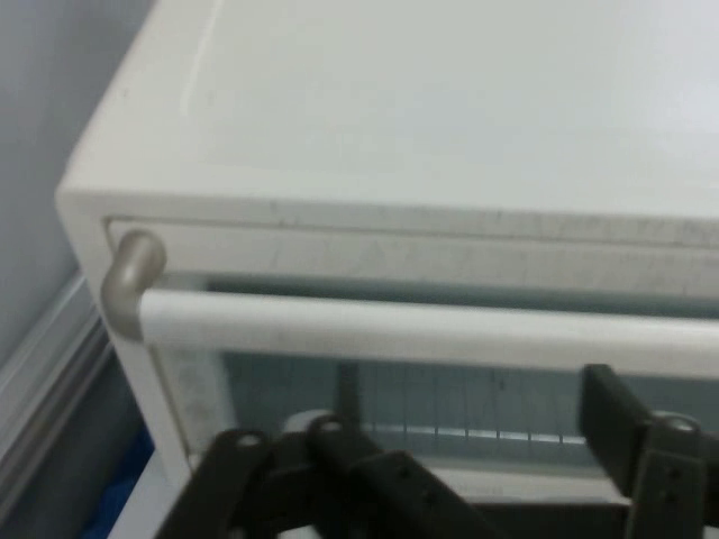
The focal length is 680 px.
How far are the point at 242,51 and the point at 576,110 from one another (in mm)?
172

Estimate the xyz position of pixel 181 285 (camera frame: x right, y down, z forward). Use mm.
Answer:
(-86, 8, 326)

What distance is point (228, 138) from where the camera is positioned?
1.027ft

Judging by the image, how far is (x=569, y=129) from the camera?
0.31 m

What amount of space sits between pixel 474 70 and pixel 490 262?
107 mm

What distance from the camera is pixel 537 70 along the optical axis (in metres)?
0.34

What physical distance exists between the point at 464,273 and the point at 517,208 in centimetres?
4.0

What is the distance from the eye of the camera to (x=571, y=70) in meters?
0.34

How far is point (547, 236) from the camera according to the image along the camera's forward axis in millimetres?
289

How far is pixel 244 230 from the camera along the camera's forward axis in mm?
300

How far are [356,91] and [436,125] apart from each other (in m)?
0.05

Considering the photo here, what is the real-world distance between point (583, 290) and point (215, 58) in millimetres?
217

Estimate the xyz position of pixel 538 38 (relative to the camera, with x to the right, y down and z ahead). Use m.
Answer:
(0.094, -0.121, 0.361)

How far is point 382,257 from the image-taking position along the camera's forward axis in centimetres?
30.4

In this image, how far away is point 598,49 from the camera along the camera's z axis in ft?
1.15

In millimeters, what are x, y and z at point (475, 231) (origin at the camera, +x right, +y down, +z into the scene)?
(49, -16, 291)

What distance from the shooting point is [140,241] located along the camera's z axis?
0.30 meters

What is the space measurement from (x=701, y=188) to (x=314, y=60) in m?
0.19
